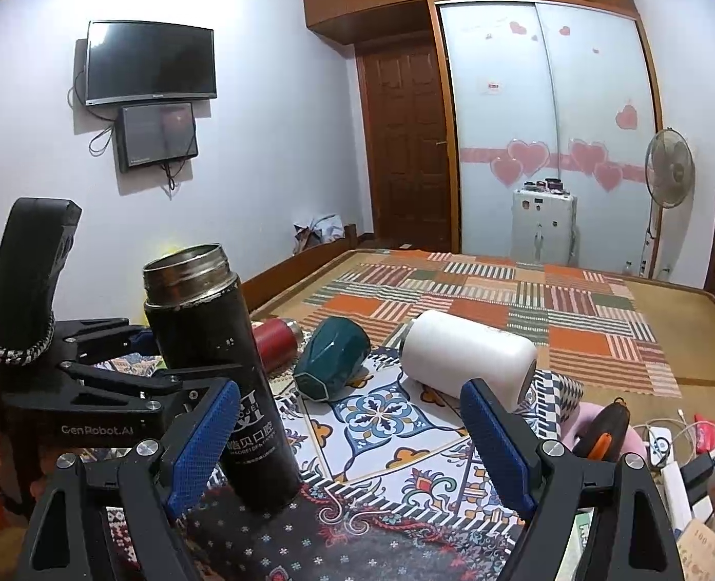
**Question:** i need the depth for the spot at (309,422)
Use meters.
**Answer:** 0.314 meters

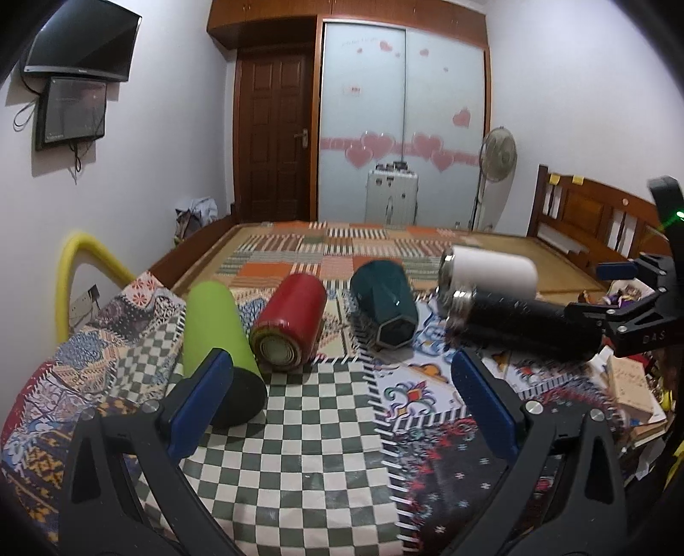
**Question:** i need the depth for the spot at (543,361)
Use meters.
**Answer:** 0.233 meters

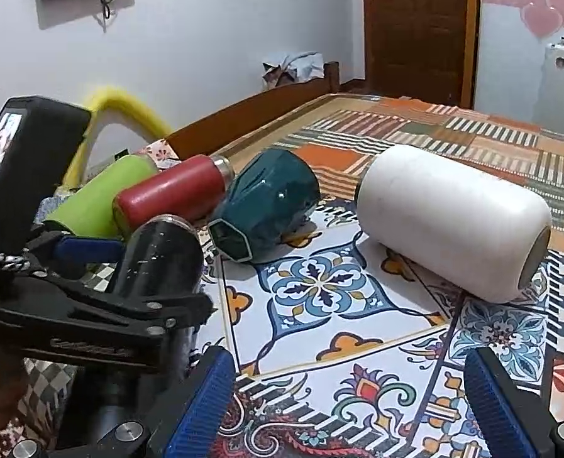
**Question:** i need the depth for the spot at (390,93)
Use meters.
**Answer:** 2.753 meters

